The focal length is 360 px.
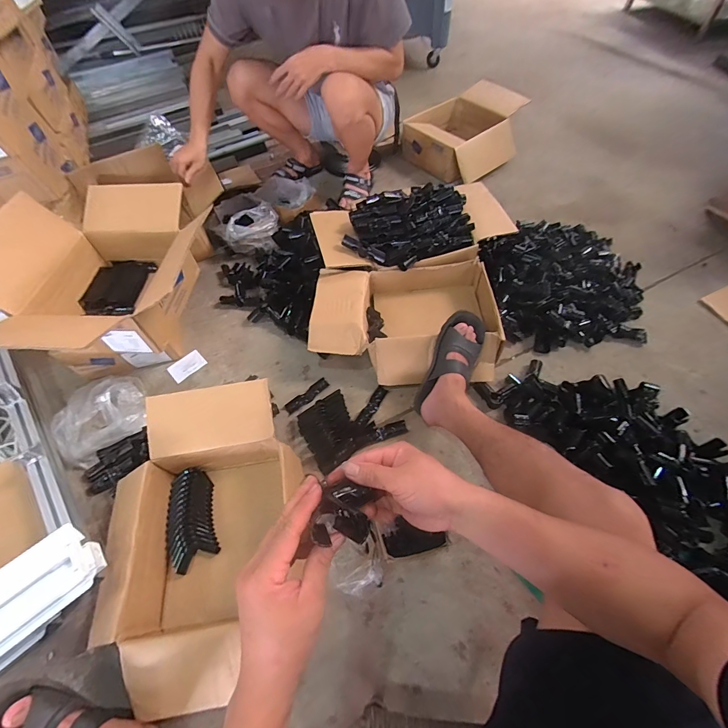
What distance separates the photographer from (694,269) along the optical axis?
1212 mm

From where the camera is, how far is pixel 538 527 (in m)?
0.371

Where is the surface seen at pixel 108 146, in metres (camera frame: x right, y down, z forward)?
(-1.148, -0.977, 1.603)

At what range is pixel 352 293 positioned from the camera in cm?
92.9

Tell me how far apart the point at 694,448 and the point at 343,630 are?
33.86 inches

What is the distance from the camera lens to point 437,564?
742 millimetres

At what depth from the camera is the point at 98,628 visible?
63.3cm

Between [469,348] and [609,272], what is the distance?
0.550 metres

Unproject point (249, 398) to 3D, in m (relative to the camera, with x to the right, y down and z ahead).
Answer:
(-0.246, 0.073, 0.764)

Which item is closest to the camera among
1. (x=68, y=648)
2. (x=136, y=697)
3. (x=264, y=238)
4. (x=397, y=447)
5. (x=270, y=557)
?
(x=270, y=557)

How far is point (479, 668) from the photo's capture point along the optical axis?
0.669m

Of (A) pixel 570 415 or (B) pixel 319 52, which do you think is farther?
(B) pixel 319 52

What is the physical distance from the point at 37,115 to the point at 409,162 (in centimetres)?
129.2

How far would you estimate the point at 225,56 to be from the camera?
111.6 centimetres

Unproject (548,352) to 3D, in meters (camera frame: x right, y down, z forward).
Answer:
(0.501, -0.030, 0.967)

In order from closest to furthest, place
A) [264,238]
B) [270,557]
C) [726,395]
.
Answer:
1. [270,557]
2. [726,395]
3. [264,238]

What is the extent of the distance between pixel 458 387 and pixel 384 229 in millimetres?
509

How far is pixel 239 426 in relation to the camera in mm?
771

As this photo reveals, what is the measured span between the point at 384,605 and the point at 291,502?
1.688 ft

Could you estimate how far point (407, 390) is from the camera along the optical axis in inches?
36.84

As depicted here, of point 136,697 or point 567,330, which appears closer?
point 136,697

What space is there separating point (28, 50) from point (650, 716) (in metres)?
2.232

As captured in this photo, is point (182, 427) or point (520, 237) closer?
point (182, 427)
